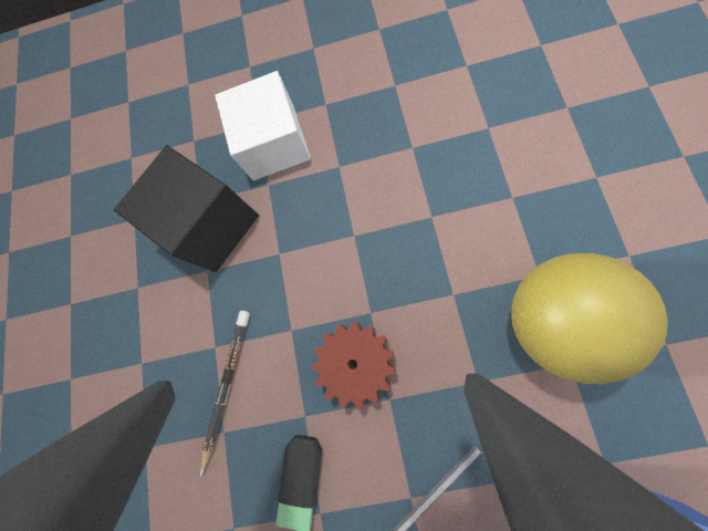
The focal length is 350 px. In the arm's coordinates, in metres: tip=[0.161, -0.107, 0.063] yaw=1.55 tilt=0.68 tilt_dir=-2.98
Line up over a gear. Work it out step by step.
Gear: at (346, 376)
Spot straight below the gripper: (359, 365)
Error right in the image ≈ -0.008 m
Error up in the image ≈ -0.006 m
Image right, in the arm's axes = (cos(yaw), sin(yaw)) = (cos(1.55), sin(1.55)) = (0.021, 1.000)
Image up, in the arm's axes = (-sin(yaw), cos(yaw)) = (-1.000, 0.021)
Move = error right × image right + error up × image up = -0.008 × (0.021, 1.000) + (-0.006) × (-1.000, 0.021) = (0.006, -0.008) m
Target = tip + move = (0.161, -0.107) + (0.006, -0.008) = (0.167, -0.115) m
Length of the move = √(0.006² + (-0.008)²) = 0.010 m
Lined up before moving (within 0.02 m)? 0.010 < 0.02, so yes
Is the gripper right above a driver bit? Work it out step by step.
Driver bit: at (438, 490)
Spot straight below the gripper: (359, 365)
Error right in the image ≈ 0.041 m
Error up in the image ≈ -0.070 m
Image right, in the arm's axes = (cos(yaw), sin(yaw)) = (cos(1.55), sin(1.55)) = (0.021, 1.000)
Image up, in the arm's axes = (-sin(yaw), cos(yaw)) = (-1.000, 0.021)
Move = error right × image right + error up × image up = 0.041 × (0.021, 1.000) + (-0.070) × (-1.000, 0.021) = (0.071, 0.040) m
Target = tip + move = (0.161, -0.107) + (0.071, 0.040) = (0.232, -0.067) m
Length of the move = √(0.071² + 0.040²) = 0.081 m
Lined up (within 0.02 m)? 0.081 ≥ 0.02, so no
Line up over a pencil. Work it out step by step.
Pencil: at (224, 387)
Spot straight below the gripper: (359, 365)
Error right in the image ≈ -0.091 m
Error up in the image ≈ -0.014 m
Image right, in the arm's axes = (cos(yaw), sin(yaw)) = (cos(1.55), sin(1.55)) = (0.021, 1.000)
Image up, in the arm's axes = (-sin(yaw), cos(yaw)) = (-1.000, 0.021)
Move = error right × image right + error up × image up = -0.091 × (0.021, 1.000) + (-0.014) × (-1.000, 0.021) = (0.012, -0.091) m
Target = tip + move = (0.161, -0.107) + (0.012, -0.091) = (0.173, -0.198) m
Length of the move = √(0.012² + (-0.091)²) = 0.092 m
Lined up before moving (within 0.02 m)? 0.092 ≥ 0.02, so no
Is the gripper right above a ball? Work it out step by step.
Ball: at (589, 318)
Spot straight below the gripper: (359, 365)
Error right in the image ≈ 0.107 m
Error up in the image ≈ 0.021 m
Image right, in the arm's axes = (cos(yaw), sin(yaw)) = (cos(1.55), sin(1.55)) = (0.021, 1.000)
Image up, in the arm's axes = (-sin(yaw), cos(yaw)) = (-1.000, 0.021)
Move = error right × image right + error up × image up = 0.107 × (0.021, 1.000) + 0.021 × (-1.000, 0.021) = (-0.019, 0.107) m
Target = tip + move = (0.161, -0.107) + (-0.019, 0.107) = (0.142, 0.000) m
Length of the move = √((-0.019)² + 0.107²) = 0.109 m
Lined up (within 0.02 m)? 0.109 ≥ 0.02, so no
